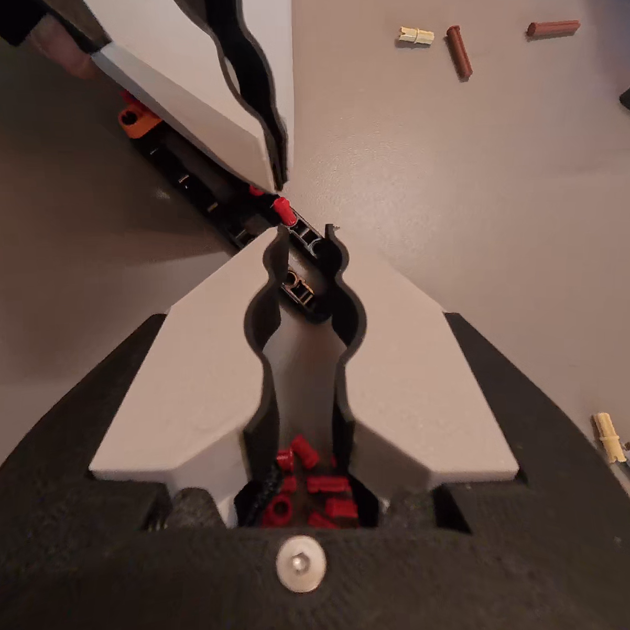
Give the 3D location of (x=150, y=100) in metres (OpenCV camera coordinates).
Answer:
(-0.043, -0.056, 0.103)

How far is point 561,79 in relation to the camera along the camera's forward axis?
0.592 ft

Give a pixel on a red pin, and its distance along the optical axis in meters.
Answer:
(282,207), 0.150 meters

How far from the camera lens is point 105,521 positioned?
0.060 metres

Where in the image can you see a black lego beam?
(295, 278)

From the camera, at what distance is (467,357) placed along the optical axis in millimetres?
85

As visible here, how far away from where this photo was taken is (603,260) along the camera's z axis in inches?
6.65

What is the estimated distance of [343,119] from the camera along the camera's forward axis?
6.60 inches

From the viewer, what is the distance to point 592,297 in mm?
166

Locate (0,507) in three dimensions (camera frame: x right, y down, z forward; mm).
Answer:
(-44, 26, 61)

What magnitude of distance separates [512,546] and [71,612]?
0.053 metres

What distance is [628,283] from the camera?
169 mm

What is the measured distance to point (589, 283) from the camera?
0.547 feet
